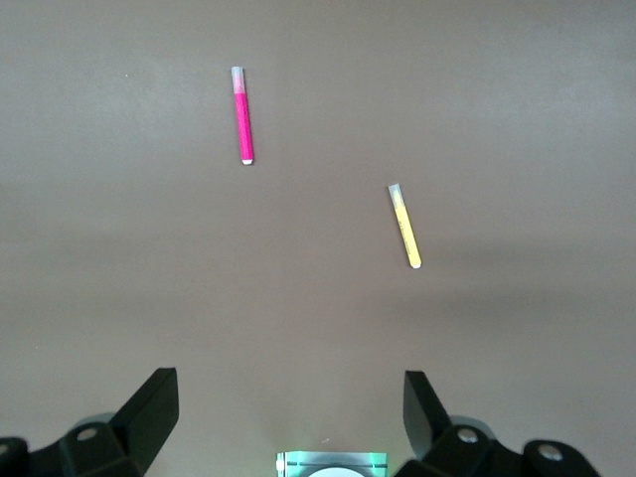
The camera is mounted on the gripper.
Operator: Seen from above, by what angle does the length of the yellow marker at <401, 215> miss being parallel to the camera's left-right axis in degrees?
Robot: 72
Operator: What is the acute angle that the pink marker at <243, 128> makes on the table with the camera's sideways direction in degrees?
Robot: 85
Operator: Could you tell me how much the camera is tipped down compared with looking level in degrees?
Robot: 78
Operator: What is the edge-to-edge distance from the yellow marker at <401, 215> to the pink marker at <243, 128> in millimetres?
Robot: 202
